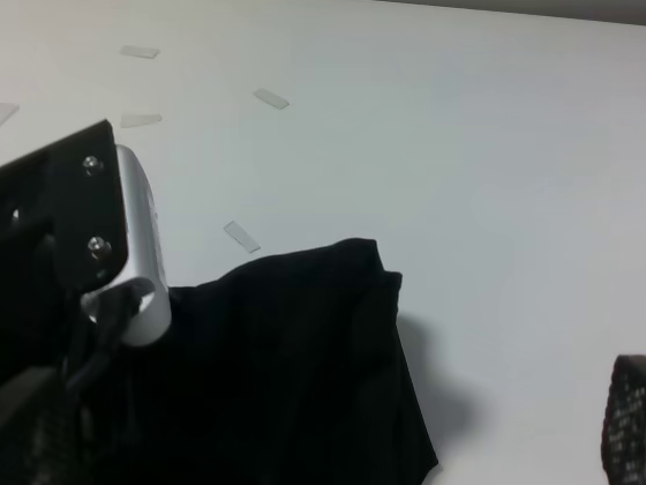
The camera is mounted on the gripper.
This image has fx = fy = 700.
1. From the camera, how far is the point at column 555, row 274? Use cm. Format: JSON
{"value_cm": 47.2}
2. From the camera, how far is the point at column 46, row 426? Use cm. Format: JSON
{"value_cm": 11.2}
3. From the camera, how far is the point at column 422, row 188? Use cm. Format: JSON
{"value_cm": 52.1}
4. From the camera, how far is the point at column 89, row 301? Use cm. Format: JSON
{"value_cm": 21.0}
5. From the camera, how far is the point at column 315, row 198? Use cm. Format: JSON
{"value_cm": 51.1}
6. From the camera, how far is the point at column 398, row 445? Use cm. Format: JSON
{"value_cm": 37.0}
